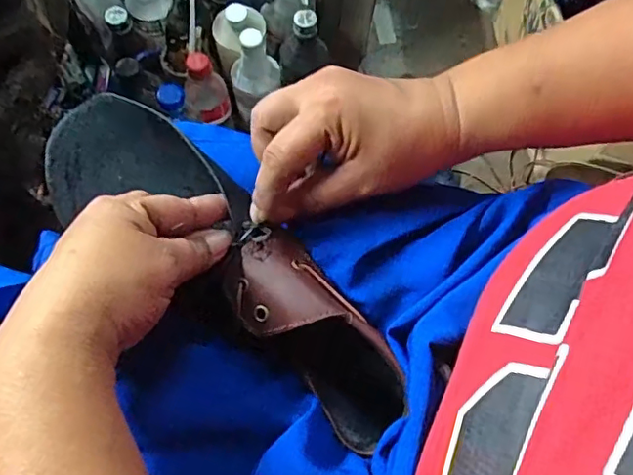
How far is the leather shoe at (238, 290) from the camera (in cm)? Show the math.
Edges: (53, 126), (406, 402)
Real size across the line of sight ≈ 27.8 cm
Size in the image = √((406 - 53)² + (402 - 126)²) = 448 px
Focal length ≈ 560 px
Depth = focal length × real size / size in the image = 560 × 27.8 / 448 = 34.8 cm
